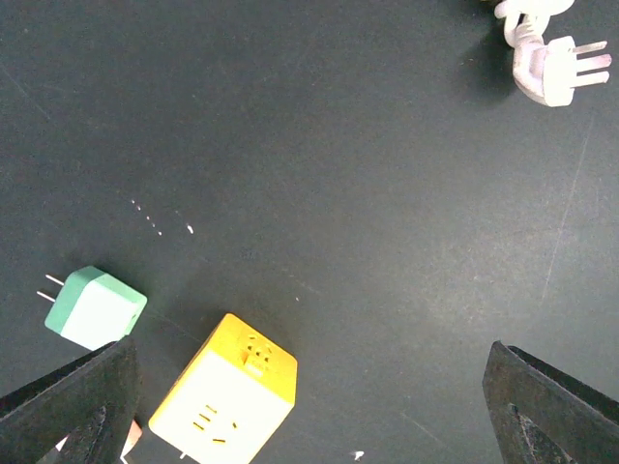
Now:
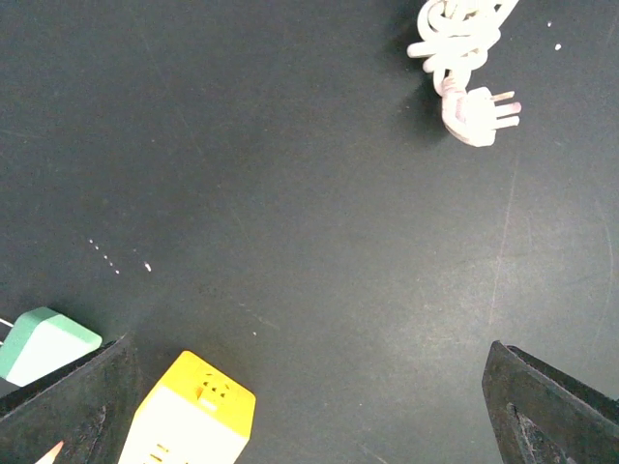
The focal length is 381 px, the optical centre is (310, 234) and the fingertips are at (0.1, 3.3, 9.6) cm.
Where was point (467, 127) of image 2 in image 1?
[543, 83]
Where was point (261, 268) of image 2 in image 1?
[305, 233]
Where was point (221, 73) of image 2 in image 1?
[265, 20]
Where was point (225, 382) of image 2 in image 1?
[268, 346]
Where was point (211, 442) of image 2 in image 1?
[257, 406]
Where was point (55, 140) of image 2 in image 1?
[93, 95]
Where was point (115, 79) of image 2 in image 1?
[152, 27]
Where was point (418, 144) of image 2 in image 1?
[480, 103]
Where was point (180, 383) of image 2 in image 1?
[225, 347]
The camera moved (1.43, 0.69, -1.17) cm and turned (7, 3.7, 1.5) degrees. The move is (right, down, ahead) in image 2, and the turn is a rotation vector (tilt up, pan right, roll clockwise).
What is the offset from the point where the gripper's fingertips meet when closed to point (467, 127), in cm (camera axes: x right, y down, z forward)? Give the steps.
Match in image 1: (543, 83)
Lens distortion: small
Corrected for the turn = (543, 83) rotated by (-7, -3.7, -1.5) degrees = (499, 134)
Disparity in x = 499 − 467 = 32 px
Pixels from centre = 499 − 310 = 189 px
Depth = (focal length × move right − pixels from centre × move ahead) ÷ disparity = (381 × 1.43 − 189 × (-1.17)) ÷ 32 = (544.83 − (-221.13)) ÷ 32 = 765.96 ÷ 32 = 23.9 cm
Right of the camera ≈ 10.0 cm
Down from the camera ≈ -6.8 cm
Offset = (right, down, depth) − fingertips = (10.0, -6.8, 23.9) − (0.1, 3.3, 9.6) = (9.9, -10.1, 14.3) cm
Is that point where the fingertips would close? no
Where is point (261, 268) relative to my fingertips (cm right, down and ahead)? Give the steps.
Match in image 1: (305, 233)
Lens distortion: small
Corrected for the turn = (305, 233) rotated by (-7, -3.7, -1.5) degrees = (281, 280)
Disparity in x = 281 − 261 = 20 px
Pixels from centre = 281 − 310 = -29 px
Depth = (focal length × move right − pixels from centre × move ahead) ÷ disparity = (381 × 1.43 − (-29) × (-1.17)) ÷ 20 = (544.83 − 33.93) ÷ 20 = 510.9 ÷ 20 = 25.5 cm
Right of the camera = (x − centre x) × depth ÷ focal length = (261 − 310) × 25.5 ÷ 381 = -3.3 cm
Down from the camera = (y − centre y) × depth ÷ focal length = (268 − 234) × 25.5 ÷ 381 = 2.3 cm
Offset = (right, down, depth) − fingertips = (-3.3, 2.3, 25.5) − (0.1, 3.3, 9.6) = (-3.4, -1.0, 15.9) cm
Is that point where the fingertips would close? no
